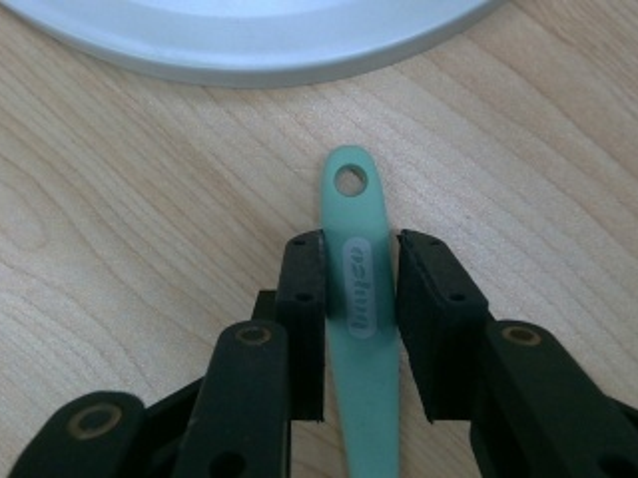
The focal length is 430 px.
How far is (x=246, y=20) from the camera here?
100mm

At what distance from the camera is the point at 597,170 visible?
4.35 inches

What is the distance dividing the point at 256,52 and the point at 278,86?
0.011m

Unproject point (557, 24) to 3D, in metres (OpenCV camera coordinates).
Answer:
(0.061, -0.055, 0.108)

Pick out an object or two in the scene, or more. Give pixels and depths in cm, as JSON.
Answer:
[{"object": "mint-green utensil handle", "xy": [361, 289], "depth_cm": 9.0}]

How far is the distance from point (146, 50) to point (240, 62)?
0.071 ft

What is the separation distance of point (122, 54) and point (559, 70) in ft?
0.353

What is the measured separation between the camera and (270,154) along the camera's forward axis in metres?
0.111

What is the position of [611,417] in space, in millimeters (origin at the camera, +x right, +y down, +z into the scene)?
(35, 22, 52)

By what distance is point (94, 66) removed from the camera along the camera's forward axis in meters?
0.110

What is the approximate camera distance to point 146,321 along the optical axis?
0.114m

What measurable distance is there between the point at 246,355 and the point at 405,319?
0.036 m

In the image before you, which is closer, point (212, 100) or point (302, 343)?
point (302, 343)

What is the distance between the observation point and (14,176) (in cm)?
11.2

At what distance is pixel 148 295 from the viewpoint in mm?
113

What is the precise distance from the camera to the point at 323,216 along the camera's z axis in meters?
0.093
